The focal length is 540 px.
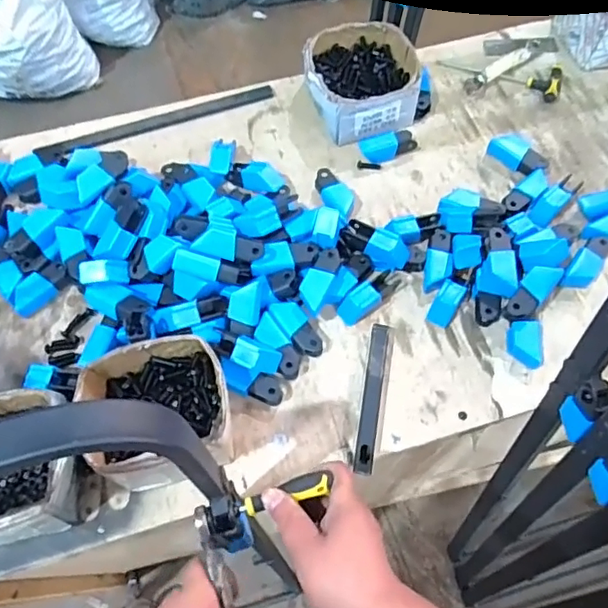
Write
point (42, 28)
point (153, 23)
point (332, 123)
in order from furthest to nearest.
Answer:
point (153, 23) > point (42, 28) > point (332, 123)

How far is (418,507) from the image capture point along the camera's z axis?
4.443 ft

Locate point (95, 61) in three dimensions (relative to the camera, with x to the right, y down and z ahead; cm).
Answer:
(-82.2, -95.6, 213.5)

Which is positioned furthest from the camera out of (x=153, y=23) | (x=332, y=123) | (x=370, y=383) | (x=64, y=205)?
(x=153, y=23)

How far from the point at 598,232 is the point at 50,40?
1.891 m

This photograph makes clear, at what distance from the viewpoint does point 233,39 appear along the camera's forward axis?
8.096 feet

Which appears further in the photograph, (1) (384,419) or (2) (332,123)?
(2) (332,123)

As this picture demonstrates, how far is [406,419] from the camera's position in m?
0.646

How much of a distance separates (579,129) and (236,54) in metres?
1.834

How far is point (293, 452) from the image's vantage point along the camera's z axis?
0.622 metres

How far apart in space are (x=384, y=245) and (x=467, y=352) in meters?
0.170

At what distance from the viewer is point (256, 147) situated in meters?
0.840

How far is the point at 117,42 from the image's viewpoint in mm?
2153

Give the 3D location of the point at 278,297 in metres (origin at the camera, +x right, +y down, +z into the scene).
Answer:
(-0.032, -0.008, 0.679)

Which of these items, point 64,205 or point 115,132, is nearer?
point 64,205

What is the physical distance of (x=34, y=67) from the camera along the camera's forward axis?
74.22 inches

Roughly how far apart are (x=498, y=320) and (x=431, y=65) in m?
0.499

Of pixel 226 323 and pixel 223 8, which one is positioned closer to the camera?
pixel 226 323

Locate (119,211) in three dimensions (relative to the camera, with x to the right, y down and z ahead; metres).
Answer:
(-0.236, -0.119, 0.695)

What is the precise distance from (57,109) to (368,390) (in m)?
1.975

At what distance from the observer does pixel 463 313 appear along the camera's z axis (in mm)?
707

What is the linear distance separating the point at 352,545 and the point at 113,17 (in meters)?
2.243

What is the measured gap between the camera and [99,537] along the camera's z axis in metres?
0.592
